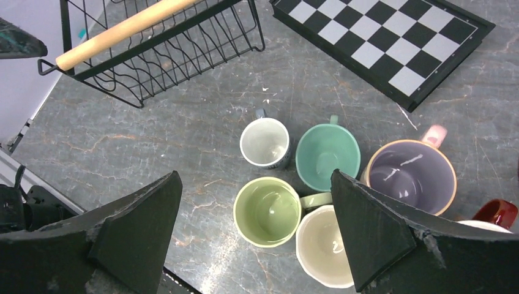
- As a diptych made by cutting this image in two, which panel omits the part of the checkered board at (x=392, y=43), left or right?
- left
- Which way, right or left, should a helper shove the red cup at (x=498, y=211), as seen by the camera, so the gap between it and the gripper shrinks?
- left
